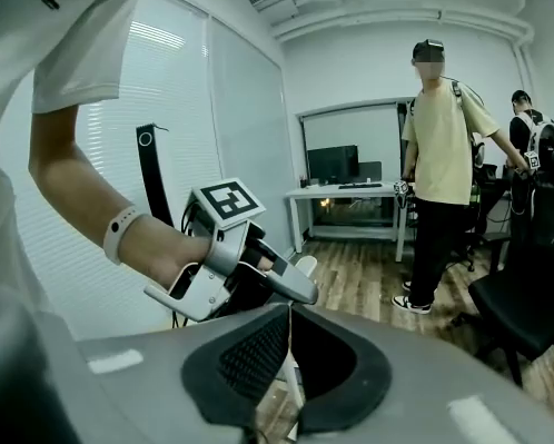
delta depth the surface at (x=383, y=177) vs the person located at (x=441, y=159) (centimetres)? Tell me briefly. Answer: 136.2 centimetres more distance.
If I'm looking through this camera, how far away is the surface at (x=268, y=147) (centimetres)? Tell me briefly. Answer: Close to 166.4 centimetres.
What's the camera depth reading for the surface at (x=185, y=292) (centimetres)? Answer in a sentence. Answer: It's roughly 14.4 centimetres from the lens.
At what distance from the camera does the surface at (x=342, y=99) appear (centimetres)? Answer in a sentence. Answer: Its depth is about 180.6 centimetres.
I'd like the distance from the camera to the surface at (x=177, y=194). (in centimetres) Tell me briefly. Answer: Close to 88.9 centimetres.
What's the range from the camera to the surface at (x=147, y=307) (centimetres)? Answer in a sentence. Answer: It's roughly 71.5 centimetres from the lens.
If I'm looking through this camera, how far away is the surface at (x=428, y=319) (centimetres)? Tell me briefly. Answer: Approximately 79.5 centimetres.
